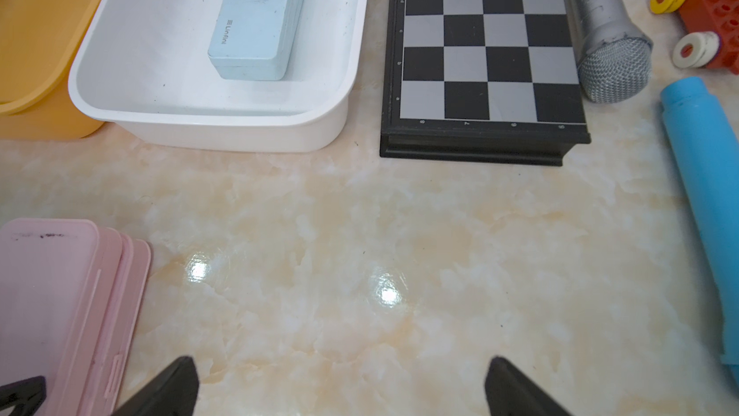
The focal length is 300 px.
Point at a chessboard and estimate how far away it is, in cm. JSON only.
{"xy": [483, 95], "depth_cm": 25.0}
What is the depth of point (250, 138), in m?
0.247
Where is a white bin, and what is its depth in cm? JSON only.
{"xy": [146, 82], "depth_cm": 32.4}
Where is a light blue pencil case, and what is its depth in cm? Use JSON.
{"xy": [250, 49], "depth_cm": 26.3}
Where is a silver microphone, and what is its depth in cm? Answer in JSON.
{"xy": [613, 47], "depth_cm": 24.4}
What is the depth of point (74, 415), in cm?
20.2
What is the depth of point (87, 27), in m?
0.276
